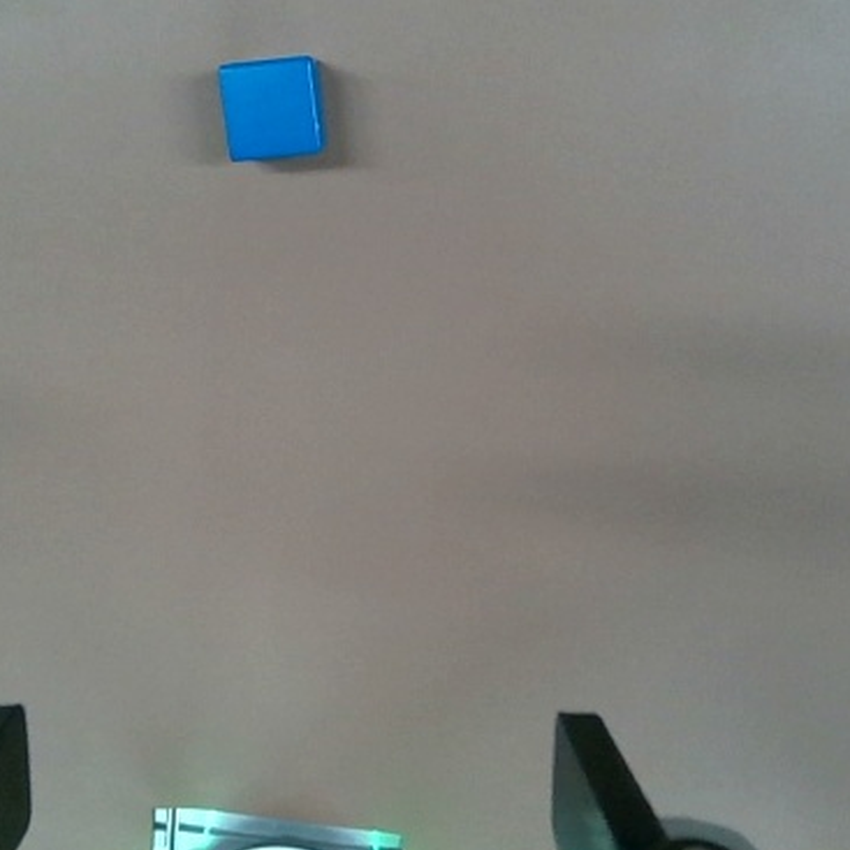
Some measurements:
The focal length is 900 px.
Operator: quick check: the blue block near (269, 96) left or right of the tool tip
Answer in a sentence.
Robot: That's left.
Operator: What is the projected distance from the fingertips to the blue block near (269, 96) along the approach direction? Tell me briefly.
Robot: Roughly 32.6 cm ahead of the tips.
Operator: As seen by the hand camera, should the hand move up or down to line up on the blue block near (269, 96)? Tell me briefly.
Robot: Up, as the camera sees it.
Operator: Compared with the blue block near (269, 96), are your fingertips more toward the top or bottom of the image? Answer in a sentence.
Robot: The fingertips are closer to the bottom edge than the blue block near (269, 96).
